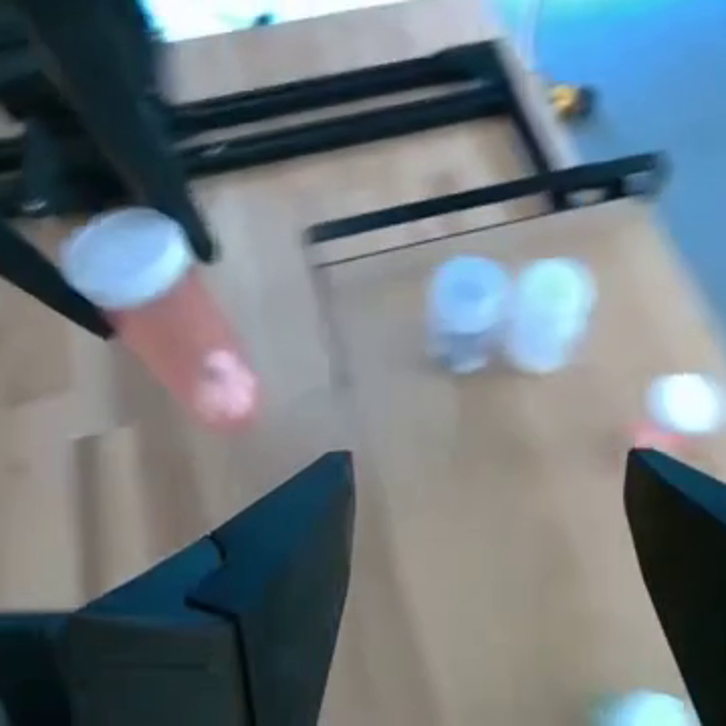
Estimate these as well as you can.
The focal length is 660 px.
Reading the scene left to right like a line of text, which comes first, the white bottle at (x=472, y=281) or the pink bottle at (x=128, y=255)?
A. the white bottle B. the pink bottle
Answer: B
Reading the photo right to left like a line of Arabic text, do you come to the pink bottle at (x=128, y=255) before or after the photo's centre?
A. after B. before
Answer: A
